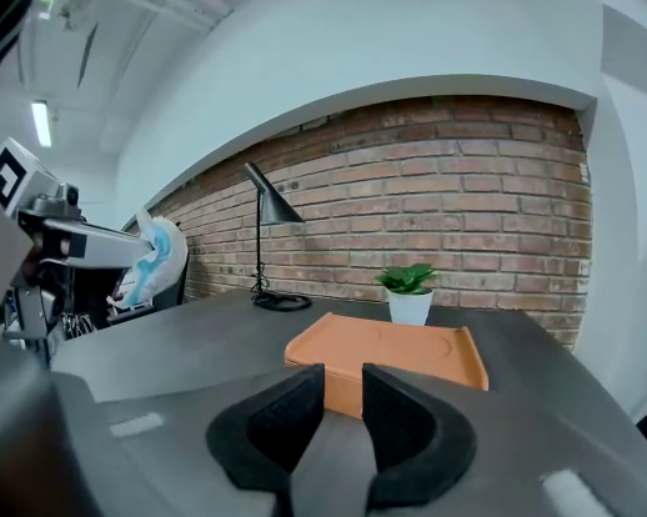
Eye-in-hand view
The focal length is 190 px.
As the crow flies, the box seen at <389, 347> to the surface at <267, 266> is 0.708 meters.
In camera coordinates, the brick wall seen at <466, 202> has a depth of 0.466 meters.
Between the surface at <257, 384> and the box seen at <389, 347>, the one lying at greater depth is the box seen at <389, 347>.
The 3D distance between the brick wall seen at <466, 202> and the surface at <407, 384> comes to 0.596 meters.
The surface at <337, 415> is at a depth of 0.202 meters.
